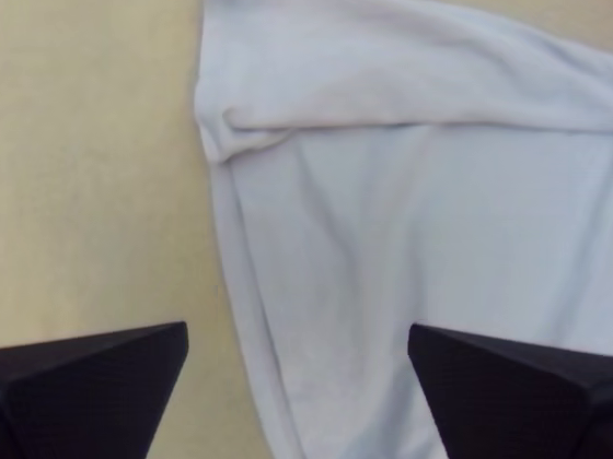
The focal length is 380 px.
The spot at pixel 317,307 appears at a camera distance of 0.221 meters.
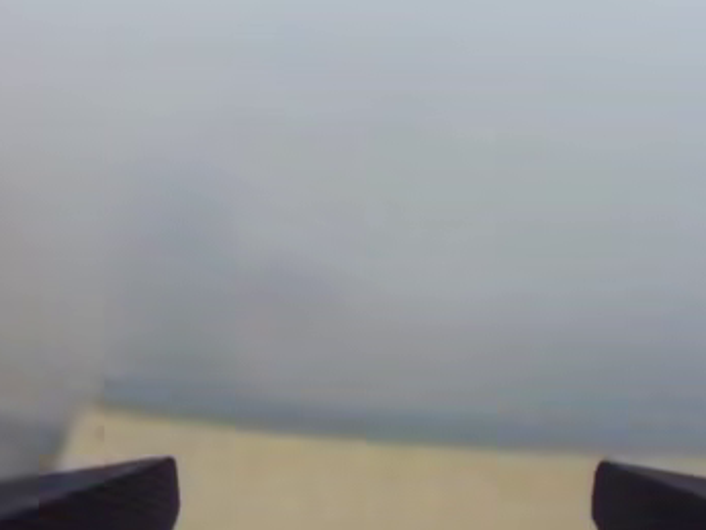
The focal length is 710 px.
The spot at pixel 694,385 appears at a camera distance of 0.666 meters.
